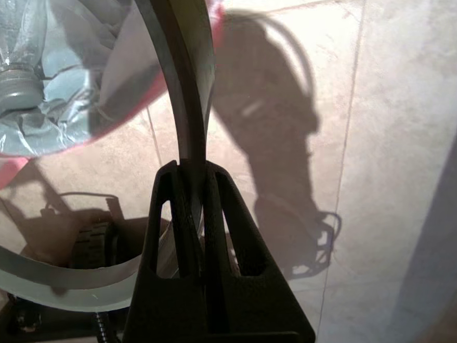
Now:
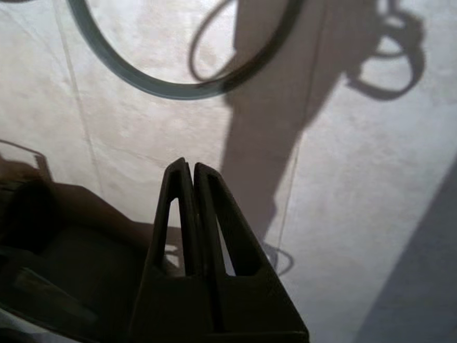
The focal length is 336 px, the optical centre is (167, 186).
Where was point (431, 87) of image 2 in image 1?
[441, 65]
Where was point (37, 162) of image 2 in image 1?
[108, 205]
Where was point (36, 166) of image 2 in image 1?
[107, 208]
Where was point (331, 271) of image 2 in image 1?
[379, 230]
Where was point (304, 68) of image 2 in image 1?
[348, 71]
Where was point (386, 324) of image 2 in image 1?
[426, 263]
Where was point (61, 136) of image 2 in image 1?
[134, 173]
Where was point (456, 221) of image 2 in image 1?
out of view
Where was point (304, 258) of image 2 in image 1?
[356, 225]
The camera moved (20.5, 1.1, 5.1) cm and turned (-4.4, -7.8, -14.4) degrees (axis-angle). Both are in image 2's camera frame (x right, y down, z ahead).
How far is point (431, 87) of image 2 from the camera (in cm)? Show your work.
Match in image 1: (441, 65)
Lens distortion: small
Corrected for the turn = (441, 65) rotated by (4.4, 7.8, 14.4) degrees = (566, 107)
Disparity in x = 566 - 431 = 135 px
Pixels from centre = 566 - 167 = 399 px
Depth = (focal length * move right - pixels from centre * move ahead) / disparity = (336 * 20.5 - 399 * 5.1) / 135 = (6888 - 2034.9) / 135 = 4853.1 / 135 = 35.9 cm
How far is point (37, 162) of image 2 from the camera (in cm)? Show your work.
Match in image 1: (108, 205)
Lens distortion: small
Corrected for the turn = (108, 205) rotated by (4.4, 7.8, 14.4) degrees = (154, 170)
Disparity in x = 154 - 37 = 117 px
Pixels from centre = 154 - 167 = -13 px
Depth = (focal length * move right - pixels from centre * move ahead) / disparity = (336 * 20.5 - (-13) * 5.1) / 117 = (6888 - (-66.3)) / 117 = 6954.3 / 117 = 59.4 cm
